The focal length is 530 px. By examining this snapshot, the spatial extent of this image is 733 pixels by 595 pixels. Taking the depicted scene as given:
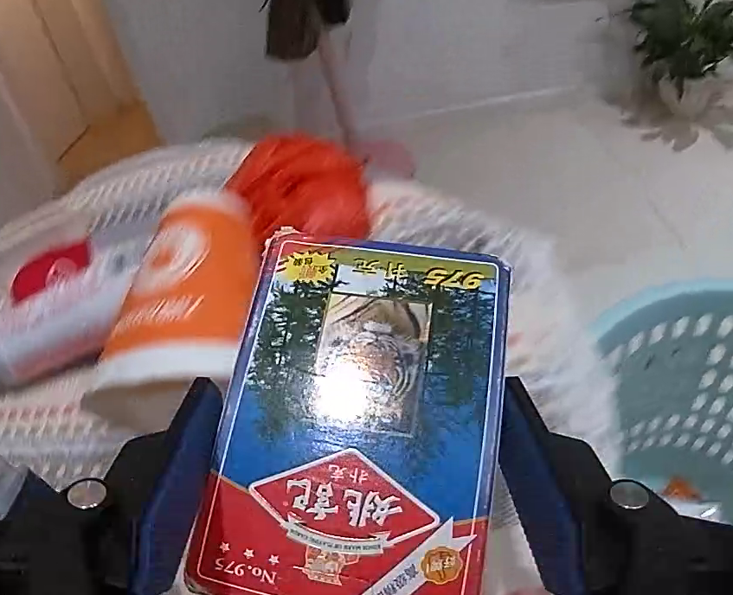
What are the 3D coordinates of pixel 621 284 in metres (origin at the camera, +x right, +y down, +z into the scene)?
(0.618, -0.023, 1.192)

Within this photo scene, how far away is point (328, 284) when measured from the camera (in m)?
0.120

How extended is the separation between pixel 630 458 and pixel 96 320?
46.2 centimetres

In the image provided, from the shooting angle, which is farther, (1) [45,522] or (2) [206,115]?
(2) [206,115]

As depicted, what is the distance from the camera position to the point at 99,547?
2.58 inches

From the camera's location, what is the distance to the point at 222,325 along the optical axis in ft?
0.704

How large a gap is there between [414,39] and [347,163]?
155.1 centimetres

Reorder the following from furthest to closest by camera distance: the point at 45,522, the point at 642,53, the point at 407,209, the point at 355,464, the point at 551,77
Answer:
the point at 551,77 > the point at 642,53 > the point at 407,209 > the point at 355,464 > the point at 45,522

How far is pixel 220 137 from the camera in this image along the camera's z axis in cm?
166.1

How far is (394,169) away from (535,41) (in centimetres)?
70.0

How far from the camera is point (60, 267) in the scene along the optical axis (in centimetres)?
31.6

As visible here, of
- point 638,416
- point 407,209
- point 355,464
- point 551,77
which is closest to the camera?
point 355,464

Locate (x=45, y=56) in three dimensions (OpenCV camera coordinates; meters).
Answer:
(-1.975, -1.441, 2.593)

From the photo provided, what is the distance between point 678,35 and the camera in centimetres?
133.2

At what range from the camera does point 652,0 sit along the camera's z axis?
1.471 m

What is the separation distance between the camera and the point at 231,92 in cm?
175.7

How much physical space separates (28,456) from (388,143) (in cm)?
172.7

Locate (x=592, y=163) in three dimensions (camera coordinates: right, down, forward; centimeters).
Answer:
(71.3, -41.1, 153.8)

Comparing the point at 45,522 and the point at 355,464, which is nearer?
the point at 45,522

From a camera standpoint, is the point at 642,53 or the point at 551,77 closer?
the point at 642,53

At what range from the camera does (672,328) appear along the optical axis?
357 millimetres

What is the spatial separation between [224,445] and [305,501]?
0.066 ft

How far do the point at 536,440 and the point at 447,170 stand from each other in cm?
165.7
